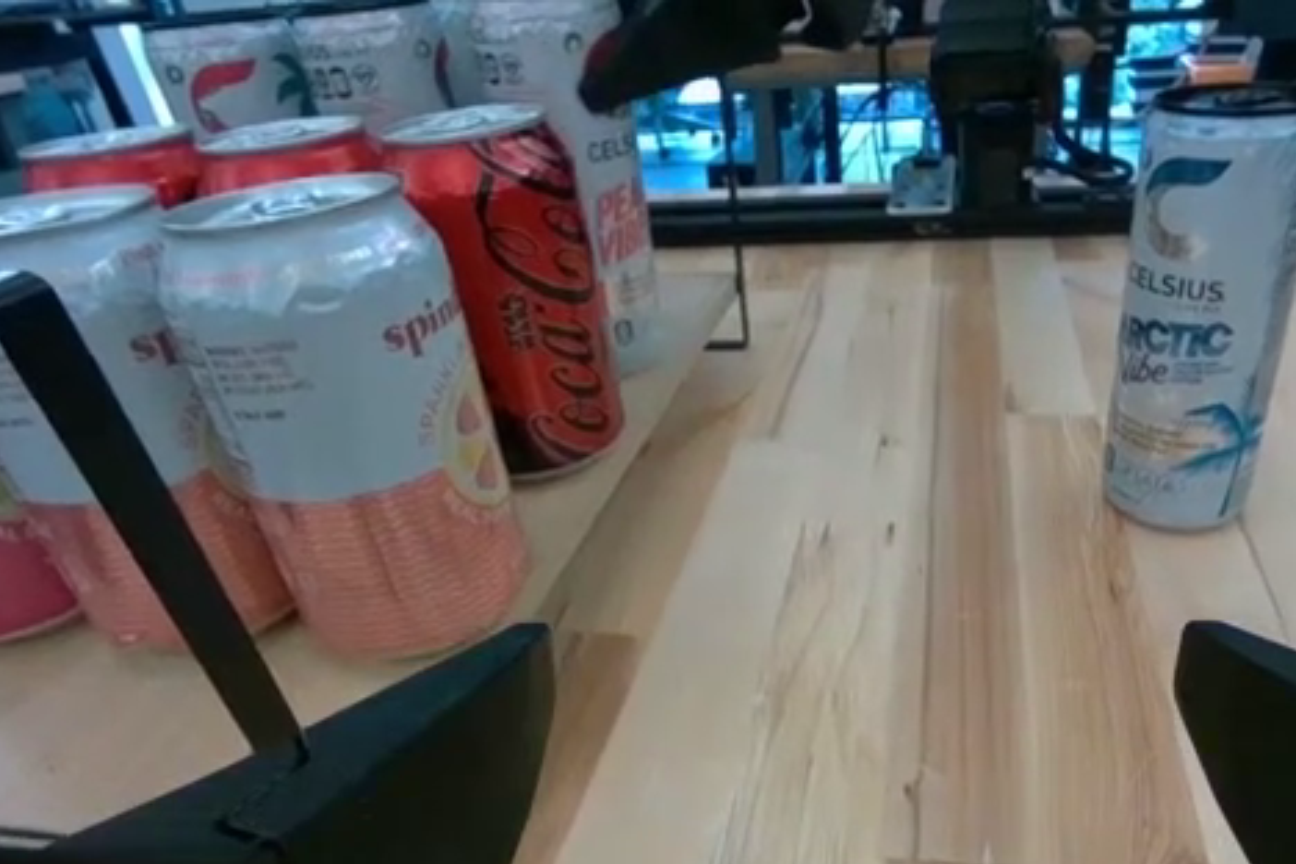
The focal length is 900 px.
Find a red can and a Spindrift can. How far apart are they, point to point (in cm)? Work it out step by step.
Red can: pixel (150, 156), depth ≈ 29.3 cm
Spindrift can: pixel (1233, 137), depth ≈ 28.2 cm
Difference in the image plane ≈ 35.2 cm
Depth difference = 29.3 - 28.2 = 1.1 cm
Total distance = √(difference in the image plane² + depth difference²) = √(35.2² + 1.1²) = 35.2 cm
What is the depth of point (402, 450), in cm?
23.2
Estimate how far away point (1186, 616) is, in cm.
33.0
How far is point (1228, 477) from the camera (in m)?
0.354
